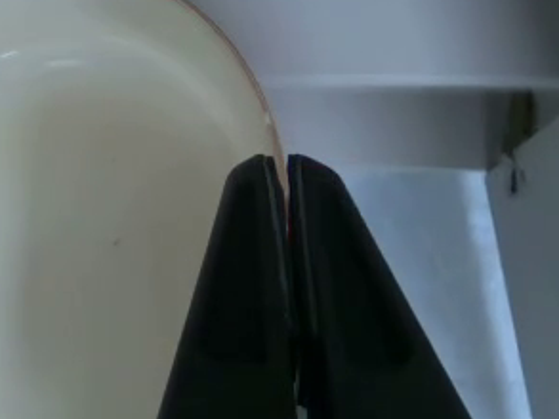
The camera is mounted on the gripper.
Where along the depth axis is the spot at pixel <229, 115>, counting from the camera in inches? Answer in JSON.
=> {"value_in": 5.9}
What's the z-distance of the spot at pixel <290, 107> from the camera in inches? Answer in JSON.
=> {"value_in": 27.3}
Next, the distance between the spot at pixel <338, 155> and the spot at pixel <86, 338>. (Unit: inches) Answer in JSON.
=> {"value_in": 21.4}
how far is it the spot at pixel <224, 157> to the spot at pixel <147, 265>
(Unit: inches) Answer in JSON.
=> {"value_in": 1.4}
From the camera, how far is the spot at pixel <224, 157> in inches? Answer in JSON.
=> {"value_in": 6.1}
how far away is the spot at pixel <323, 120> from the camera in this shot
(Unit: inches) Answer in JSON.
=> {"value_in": 27.2}
